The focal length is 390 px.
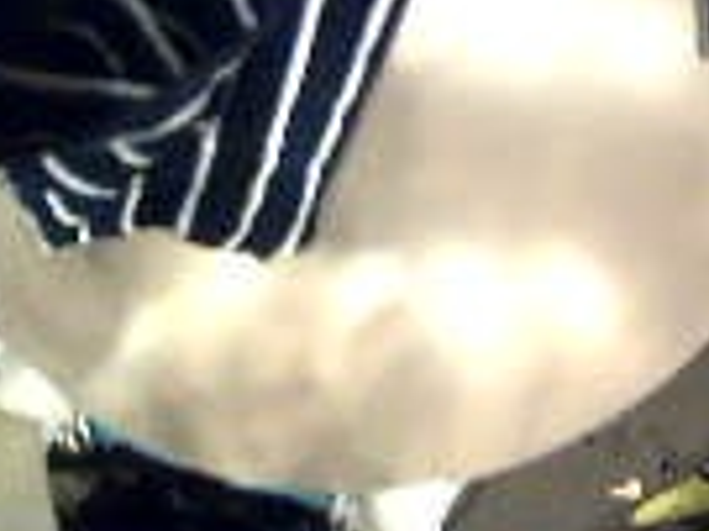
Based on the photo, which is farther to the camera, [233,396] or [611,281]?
[233,396]

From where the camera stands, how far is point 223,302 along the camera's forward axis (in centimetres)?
27.8

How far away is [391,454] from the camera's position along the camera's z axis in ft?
1.153

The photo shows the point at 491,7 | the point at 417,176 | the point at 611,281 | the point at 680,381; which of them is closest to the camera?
the point at 491,7

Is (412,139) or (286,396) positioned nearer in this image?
(412,139)

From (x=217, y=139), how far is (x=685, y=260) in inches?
13.72

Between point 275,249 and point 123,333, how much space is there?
0.160 metres

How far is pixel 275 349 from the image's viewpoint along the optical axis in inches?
11.64

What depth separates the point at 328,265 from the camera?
0.259 meters

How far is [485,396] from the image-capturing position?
1.028ft

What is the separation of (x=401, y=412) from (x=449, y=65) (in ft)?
0.865

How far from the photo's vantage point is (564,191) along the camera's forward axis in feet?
0.740

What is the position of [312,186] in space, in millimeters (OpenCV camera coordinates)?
(-25, -44, 227)

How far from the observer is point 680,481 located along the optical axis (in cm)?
179.0

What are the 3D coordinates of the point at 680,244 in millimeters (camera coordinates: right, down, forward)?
(248, -3, 240)

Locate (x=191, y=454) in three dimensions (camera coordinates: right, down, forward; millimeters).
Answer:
(-160, 183, 371)

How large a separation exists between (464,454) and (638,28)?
14.83 inches

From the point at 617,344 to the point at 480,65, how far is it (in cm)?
25.5

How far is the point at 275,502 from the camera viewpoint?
19.67 inches

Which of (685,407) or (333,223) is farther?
(685,407)

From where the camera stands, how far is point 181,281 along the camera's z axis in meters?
0.273

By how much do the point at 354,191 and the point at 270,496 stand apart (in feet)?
1.469

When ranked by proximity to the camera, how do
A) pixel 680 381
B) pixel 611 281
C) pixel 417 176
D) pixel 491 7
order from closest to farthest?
1. pixel 491 7
2. pixel 417 176
3. pixel 611 281
4. pixel 680 381
